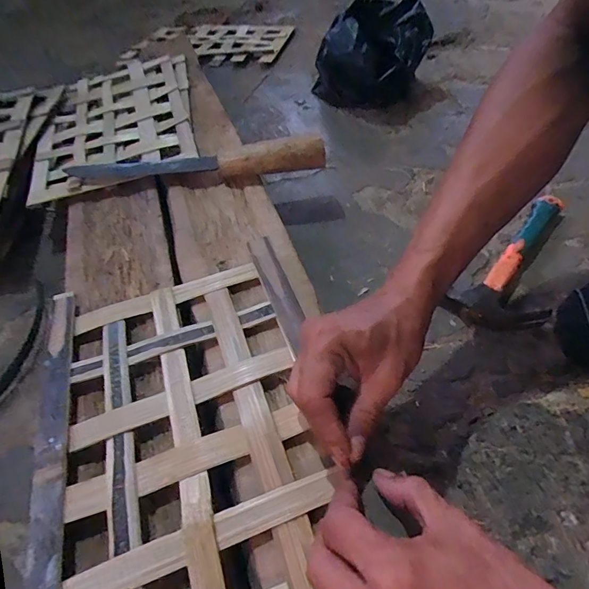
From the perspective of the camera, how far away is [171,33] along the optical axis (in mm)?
1061

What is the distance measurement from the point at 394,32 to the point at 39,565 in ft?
2.606

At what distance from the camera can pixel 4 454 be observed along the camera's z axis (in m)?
0.359

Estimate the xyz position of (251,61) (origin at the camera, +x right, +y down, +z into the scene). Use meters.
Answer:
(-0.094, -0.509, 0.881)

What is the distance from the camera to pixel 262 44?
93.5cm

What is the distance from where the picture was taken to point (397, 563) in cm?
18.6

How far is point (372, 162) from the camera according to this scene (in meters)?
0.607

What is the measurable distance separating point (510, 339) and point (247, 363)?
0.255 metres

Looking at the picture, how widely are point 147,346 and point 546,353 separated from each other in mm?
366

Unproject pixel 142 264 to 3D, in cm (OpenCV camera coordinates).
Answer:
(-16.3, -3.2, 43.2)

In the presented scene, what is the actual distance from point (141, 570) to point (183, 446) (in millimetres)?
75

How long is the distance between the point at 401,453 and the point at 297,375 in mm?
133

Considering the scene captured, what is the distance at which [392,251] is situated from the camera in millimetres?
483

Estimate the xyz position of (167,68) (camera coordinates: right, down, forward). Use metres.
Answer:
(-0.227, -0.404, 0.719)

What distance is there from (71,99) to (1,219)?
12.29 inches

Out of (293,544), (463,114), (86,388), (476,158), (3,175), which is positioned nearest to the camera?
(293,544)

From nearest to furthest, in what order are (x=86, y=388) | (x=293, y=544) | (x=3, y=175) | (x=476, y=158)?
(x=293, y=544) → (x=476, y=158) → (x=86, y=388) → (x=3, y=175)

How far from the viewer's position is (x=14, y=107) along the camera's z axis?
2.042ft

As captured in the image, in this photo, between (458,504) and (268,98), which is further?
(268,98)

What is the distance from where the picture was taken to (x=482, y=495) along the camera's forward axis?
310mm

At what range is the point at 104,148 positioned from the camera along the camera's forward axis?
0.568 m

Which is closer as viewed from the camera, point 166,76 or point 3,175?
point 3,175

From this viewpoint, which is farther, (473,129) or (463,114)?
(463,114)
